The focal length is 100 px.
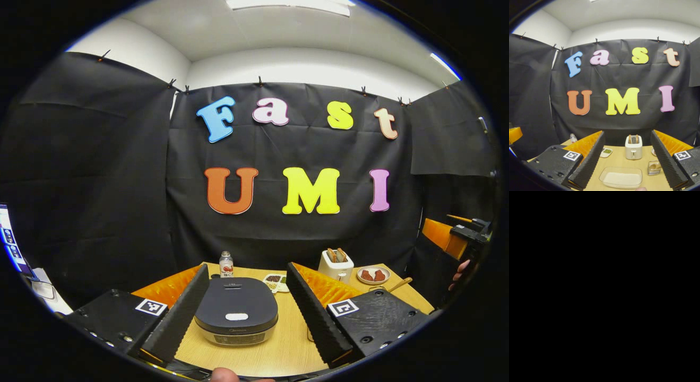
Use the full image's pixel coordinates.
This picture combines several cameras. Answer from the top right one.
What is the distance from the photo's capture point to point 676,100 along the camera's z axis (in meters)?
0.79

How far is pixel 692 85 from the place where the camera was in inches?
28.69

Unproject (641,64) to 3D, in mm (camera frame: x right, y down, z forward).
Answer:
(404, -412, 952)

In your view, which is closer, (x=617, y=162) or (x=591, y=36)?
(x=617, y=162)

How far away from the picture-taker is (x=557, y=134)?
102.4 centimetres

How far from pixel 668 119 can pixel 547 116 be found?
138.8 cm

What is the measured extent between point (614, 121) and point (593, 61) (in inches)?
32.32

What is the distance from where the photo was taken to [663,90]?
840 mm

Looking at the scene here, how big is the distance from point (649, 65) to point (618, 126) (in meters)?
0.85

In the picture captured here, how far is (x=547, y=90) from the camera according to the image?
0.98m

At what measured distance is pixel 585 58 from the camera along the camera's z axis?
3.582 ft

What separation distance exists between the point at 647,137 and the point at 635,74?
0.79 m

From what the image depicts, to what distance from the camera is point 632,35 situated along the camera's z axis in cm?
119.9

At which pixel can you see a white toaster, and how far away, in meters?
[633, 146], 0.540 meters

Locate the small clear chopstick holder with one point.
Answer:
[654,167]

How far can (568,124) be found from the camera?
1.02m

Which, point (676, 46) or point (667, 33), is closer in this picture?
point (676, 46)

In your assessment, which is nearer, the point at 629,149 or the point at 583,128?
the point at 629,149

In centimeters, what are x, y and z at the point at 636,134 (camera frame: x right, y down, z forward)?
(31.1, 46.4, 86.4)
